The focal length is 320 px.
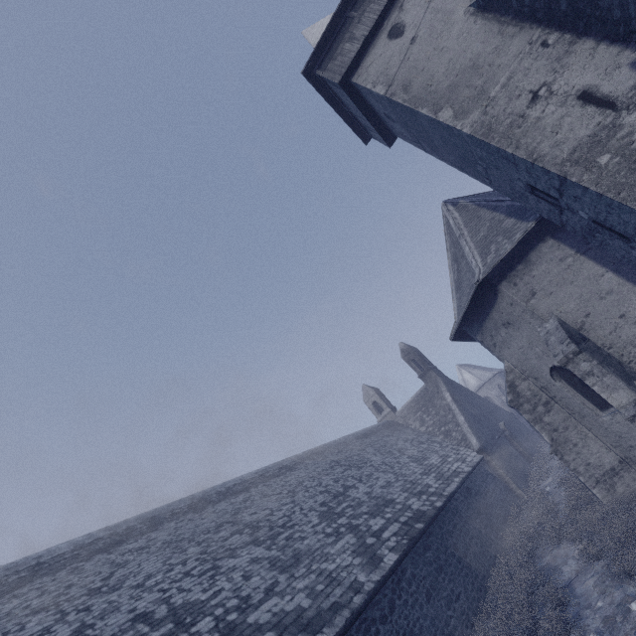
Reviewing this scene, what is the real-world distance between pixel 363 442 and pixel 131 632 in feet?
54.9

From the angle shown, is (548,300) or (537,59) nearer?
(537,59)

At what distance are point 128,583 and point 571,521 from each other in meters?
13.9

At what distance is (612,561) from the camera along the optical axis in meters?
7.90

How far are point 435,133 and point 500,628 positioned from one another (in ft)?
43.8

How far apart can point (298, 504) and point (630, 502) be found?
35.5ft

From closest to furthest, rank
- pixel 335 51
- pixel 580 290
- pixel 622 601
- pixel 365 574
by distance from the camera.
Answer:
1. pixel 622 601
2. pixel 365 574
3. pixel 580 290
4. pixel 335 51

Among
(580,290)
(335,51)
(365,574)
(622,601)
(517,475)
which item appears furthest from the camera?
(517,475)

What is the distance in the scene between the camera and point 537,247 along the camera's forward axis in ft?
33.0

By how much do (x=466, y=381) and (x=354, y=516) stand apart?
4022cm

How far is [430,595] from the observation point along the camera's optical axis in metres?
9.13

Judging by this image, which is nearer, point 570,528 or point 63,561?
point 63,561

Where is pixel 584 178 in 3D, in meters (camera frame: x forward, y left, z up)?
(6.18, -5.19, 2.71)

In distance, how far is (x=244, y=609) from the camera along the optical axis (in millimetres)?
7492

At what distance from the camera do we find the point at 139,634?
689cm

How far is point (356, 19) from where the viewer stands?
393 inches

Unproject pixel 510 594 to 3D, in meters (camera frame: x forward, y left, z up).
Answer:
(9.34, -5.65, -8.13)

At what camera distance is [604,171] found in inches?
236

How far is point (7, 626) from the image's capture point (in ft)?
23.9

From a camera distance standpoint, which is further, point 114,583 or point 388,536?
point 388,536

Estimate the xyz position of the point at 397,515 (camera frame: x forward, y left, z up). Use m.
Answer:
(11.75, -2.92, -7.29)

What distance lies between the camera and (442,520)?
1209 centimetres

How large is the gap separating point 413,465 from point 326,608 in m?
10.8
